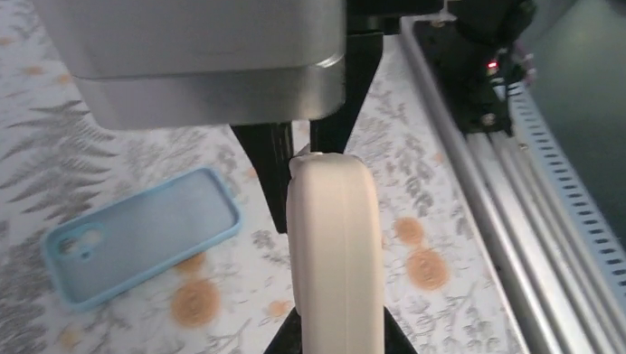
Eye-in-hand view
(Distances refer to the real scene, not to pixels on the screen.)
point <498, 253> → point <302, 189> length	36.9cm.
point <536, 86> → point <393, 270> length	34.9cm.
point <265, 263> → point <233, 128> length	23.0cm.
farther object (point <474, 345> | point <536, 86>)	Point <536, 86>.
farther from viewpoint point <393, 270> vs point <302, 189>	Point <393, 270>.
